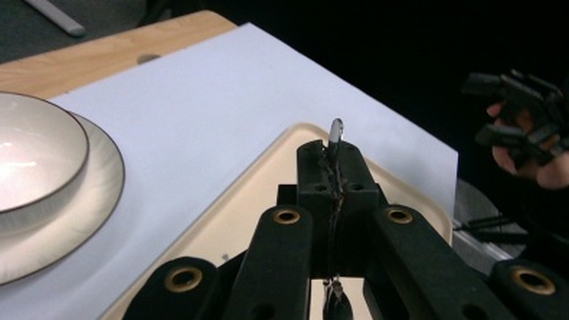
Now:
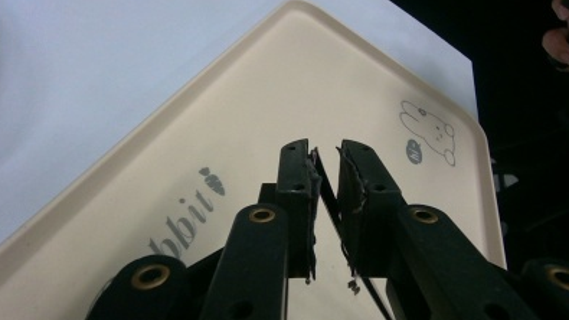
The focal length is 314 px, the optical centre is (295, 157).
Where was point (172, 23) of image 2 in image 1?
[214, 152]
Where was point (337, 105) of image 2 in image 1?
hidden
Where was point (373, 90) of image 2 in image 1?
hidden
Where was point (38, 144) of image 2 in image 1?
[137, 241]
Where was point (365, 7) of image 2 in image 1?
[361, 116]
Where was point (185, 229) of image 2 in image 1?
hidden
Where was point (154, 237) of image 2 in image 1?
hidden
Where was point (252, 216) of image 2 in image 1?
on the gripper
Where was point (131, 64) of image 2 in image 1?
[188, 185]
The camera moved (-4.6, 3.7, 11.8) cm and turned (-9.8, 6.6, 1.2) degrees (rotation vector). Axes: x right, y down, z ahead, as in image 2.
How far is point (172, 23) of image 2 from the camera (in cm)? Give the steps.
In image 1: (214, 152)
Lens distortion: small
Without the rotation = (214, 152) rotated by (9.8, -6.6, -1.2) degrees = (171, 99)
Shift in y = 99 - 23 = 76 px
Pixels from centre = 99 - 157 = -58 px
Depth = (focal length · move down - pixels from centre · move ahead) / shift = (314 · 3.7 - (-58) · 11.8) / 76 = (1161.8 - (-684.4)) / 76 = 1846.2 / 76 = 24.3 cm
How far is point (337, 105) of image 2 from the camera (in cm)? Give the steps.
In image 1: hidden, so can't triangulate
Depth by eye ≈ 27.6 cm
